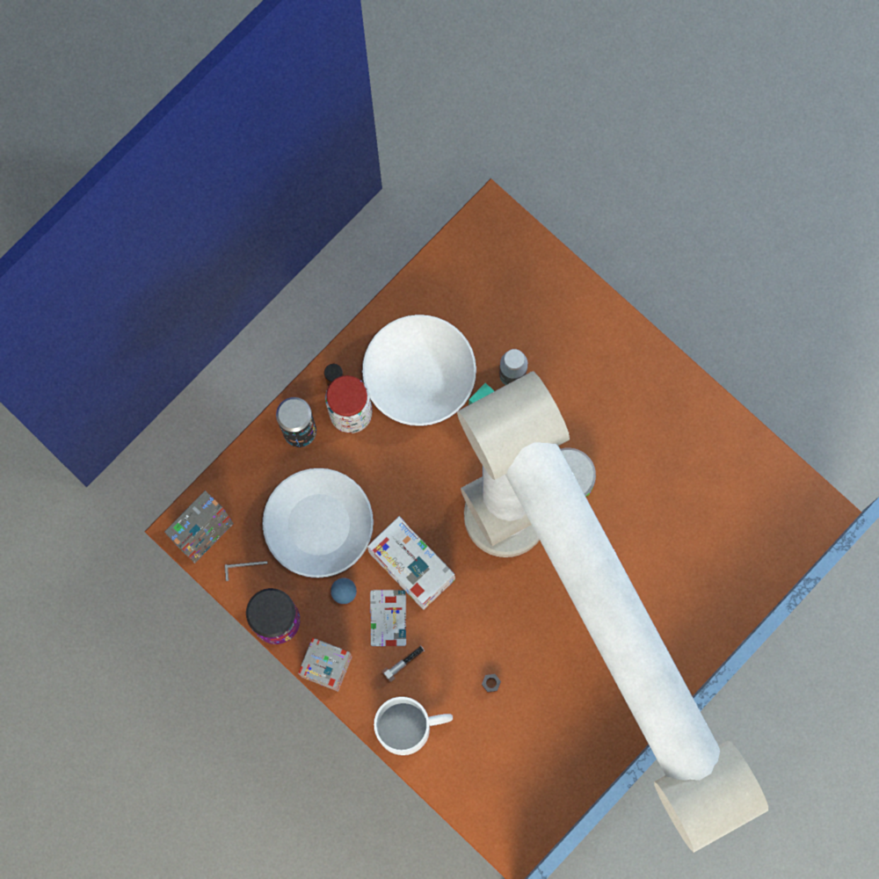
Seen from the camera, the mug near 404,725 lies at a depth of 10.7 ft.
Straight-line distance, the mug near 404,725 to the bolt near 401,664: 0.3 ft.
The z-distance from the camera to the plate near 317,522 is 10.9 ft.
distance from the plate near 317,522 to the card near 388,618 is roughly 0.6 ft
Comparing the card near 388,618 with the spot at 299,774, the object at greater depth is the spot at 299,774.
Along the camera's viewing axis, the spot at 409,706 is 10.7 ft out.
